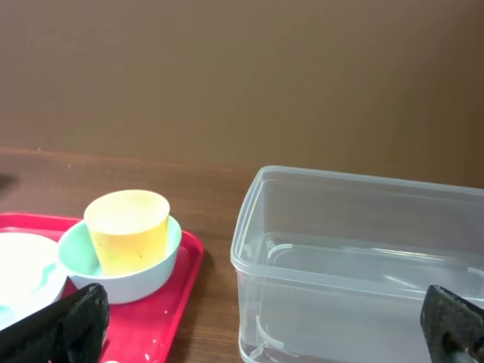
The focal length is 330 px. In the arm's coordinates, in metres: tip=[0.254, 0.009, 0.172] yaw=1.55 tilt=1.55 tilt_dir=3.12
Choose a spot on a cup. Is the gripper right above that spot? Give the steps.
Cup: at (125, 216)
Going straight down, the gripper lands: below the image
Gap right in the image ≈ -0.127 m
Gap up in the image ≈ 0.195 m
Image right, in the arm's axes = (cos(yaw), sin(yaw)) = (cos(1.55), sin(1.55)) = (0.021, 1.000)
Image up, in the arm's axes = (-sin(yaw), cos(yaw)) = (-1.000, 0.021)
Move = gap right × image right + gap up × image up = -0.127 × (0.021, 1.000) + 0.195 × (-1.000, 0.021) = (-0.198, -0.123) m
Goal = tip + move = (0.254, 0.009) + (-0.198, -0.123) = (0.056, -0.114) m
Distance to move = √((-0.198)² + (-0.123)²) = 0.233 m
Lined up (within 0.02 m)? 0.233 ≥ 0.02, so no
